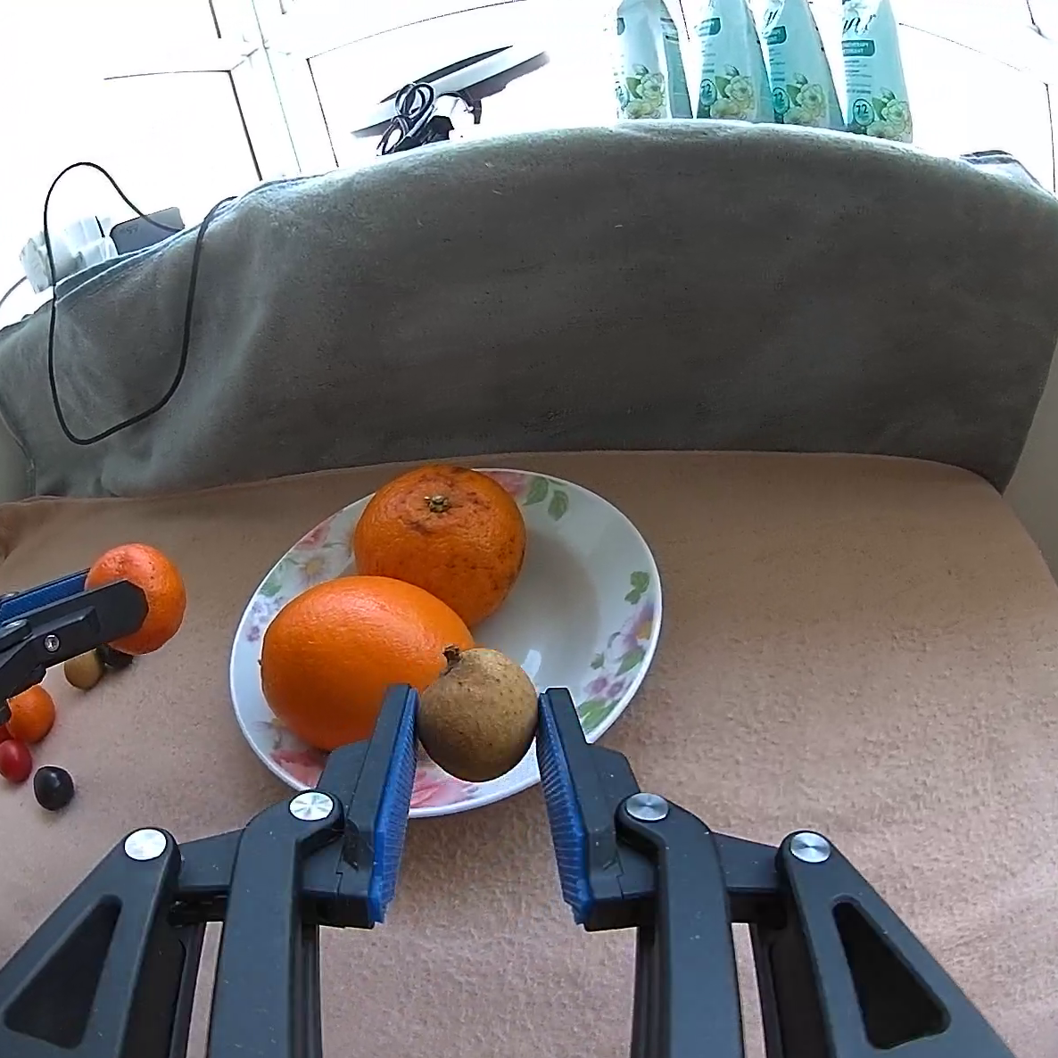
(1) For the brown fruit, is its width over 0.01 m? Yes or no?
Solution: Yes.
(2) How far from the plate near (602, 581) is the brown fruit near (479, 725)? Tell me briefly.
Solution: It's about 0.126 m.
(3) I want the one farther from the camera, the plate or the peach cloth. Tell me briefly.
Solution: The plate is further.
